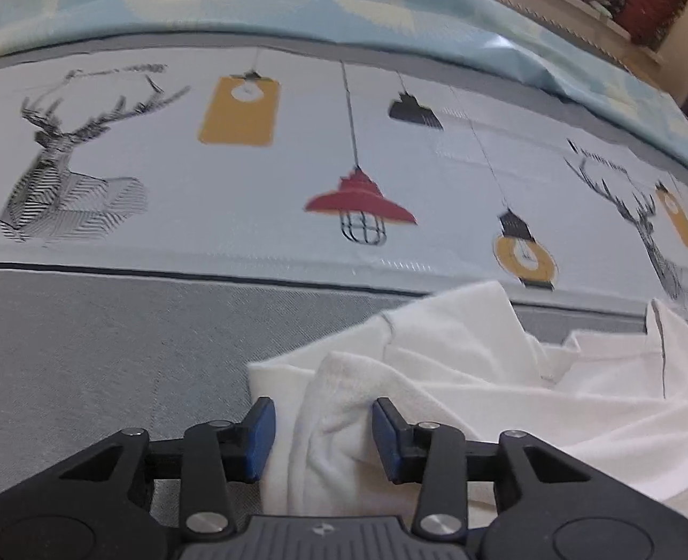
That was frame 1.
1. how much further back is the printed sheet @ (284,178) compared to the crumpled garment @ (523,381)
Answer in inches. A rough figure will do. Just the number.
3
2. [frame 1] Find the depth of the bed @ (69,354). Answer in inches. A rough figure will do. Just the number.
7
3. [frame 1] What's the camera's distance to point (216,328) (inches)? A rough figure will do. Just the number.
8
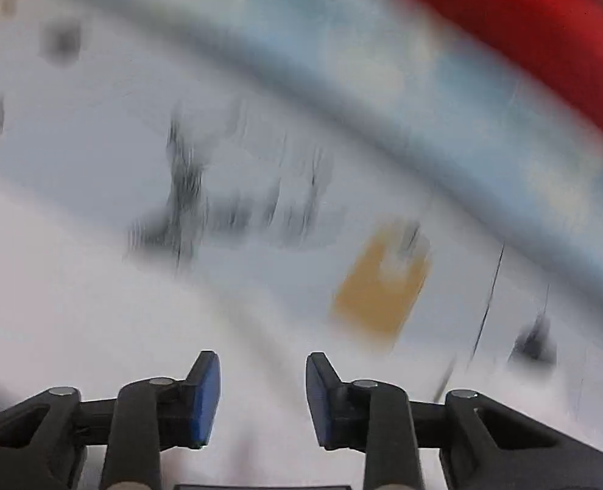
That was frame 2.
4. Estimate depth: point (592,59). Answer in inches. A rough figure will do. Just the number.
20
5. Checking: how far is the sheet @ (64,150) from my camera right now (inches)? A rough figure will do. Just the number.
14
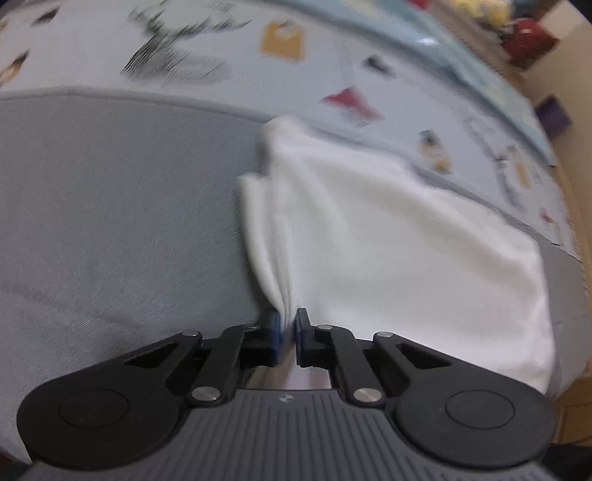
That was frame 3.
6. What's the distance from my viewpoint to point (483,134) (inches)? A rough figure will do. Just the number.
18
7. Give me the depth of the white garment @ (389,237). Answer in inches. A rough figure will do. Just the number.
8
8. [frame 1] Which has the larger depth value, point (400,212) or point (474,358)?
point (400,212)
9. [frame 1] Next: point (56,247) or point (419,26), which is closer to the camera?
point (56,247)
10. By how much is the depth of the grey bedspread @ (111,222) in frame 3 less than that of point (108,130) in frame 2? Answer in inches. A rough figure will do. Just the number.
9
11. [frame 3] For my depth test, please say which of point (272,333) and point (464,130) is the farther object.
point (464,130)
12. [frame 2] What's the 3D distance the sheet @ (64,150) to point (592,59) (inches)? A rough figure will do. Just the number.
27
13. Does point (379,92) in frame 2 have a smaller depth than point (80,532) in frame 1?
No.
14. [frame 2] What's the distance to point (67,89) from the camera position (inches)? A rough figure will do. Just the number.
16
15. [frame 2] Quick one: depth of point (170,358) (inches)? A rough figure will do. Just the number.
11
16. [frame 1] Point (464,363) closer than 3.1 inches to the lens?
No.
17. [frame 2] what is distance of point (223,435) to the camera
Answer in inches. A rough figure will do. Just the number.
10
